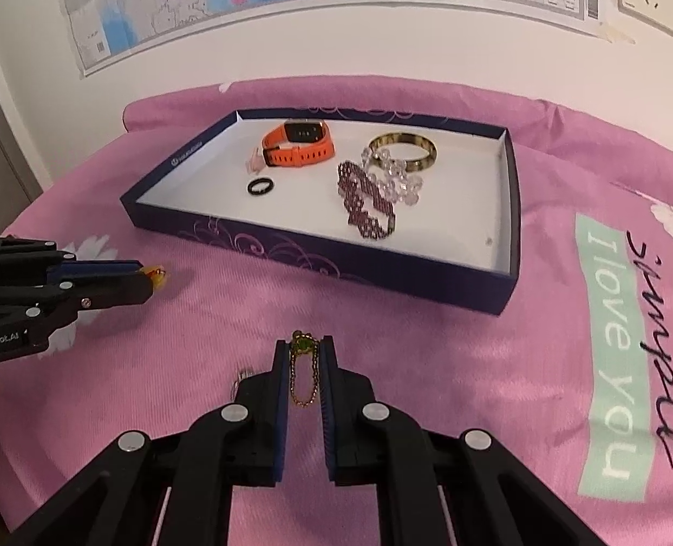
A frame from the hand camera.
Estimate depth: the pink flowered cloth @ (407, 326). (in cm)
16.7 centimetres

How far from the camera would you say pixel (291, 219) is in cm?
23.4 centimetres

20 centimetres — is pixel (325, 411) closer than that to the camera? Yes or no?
yes

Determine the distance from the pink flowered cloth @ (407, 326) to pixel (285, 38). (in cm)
38.7 centimetres

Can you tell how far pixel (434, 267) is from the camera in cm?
15.7 centimetres

